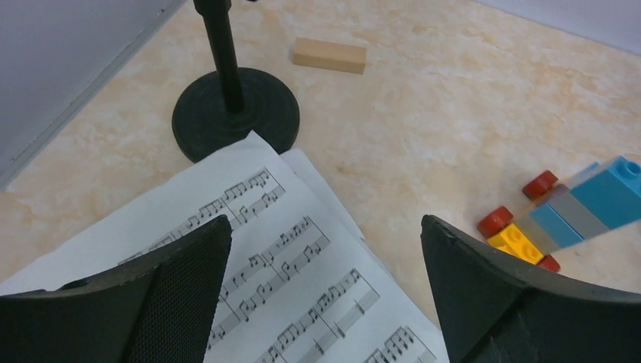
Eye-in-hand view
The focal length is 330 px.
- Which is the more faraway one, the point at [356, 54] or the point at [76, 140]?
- The point at [356, 54]
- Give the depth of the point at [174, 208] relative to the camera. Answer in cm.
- 23.4 cm
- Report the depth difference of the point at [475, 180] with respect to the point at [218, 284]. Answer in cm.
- 16.9 cm
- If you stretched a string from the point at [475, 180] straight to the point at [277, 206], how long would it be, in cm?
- 18.3 cm
